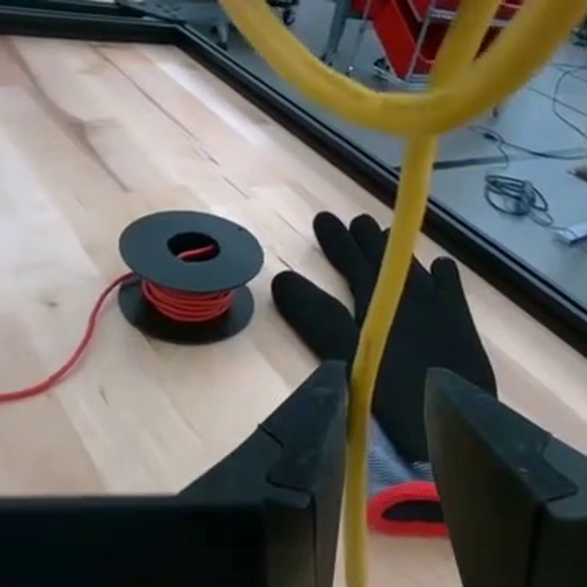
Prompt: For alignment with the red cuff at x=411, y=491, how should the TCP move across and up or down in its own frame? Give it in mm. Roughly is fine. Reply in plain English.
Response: You'd move 16 mm right and 80 mm down.

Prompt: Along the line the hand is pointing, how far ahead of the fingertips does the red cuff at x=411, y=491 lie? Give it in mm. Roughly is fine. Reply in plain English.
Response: 62 mm or so.

